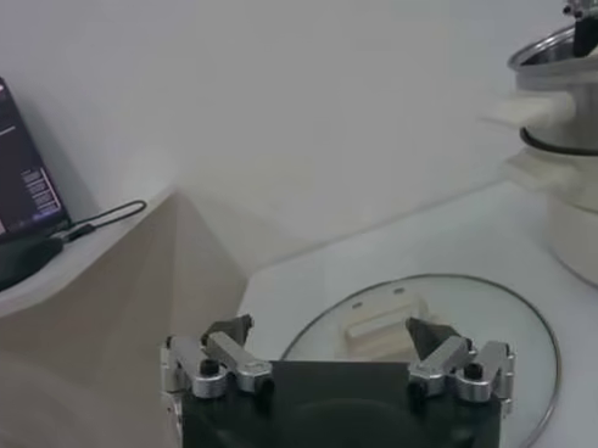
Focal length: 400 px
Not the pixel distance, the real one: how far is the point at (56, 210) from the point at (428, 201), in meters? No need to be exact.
My estimate is 0.61 m.
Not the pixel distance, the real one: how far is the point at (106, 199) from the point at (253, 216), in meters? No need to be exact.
My estimate is 0.26 m.
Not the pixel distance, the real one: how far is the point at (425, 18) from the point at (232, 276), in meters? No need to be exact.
My estimate is 0.53 m.
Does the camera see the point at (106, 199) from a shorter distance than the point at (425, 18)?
no
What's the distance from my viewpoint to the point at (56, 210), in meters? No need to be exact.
It's about 0.67 m away.
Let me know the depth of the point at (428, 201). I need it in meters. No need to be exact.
0.66 m, roughly.
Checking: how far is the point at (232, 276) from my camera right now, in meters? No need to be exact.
Roughly 0.74 m.
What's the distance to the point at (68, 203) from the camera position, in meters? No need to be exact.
The depth is 0.72 m.
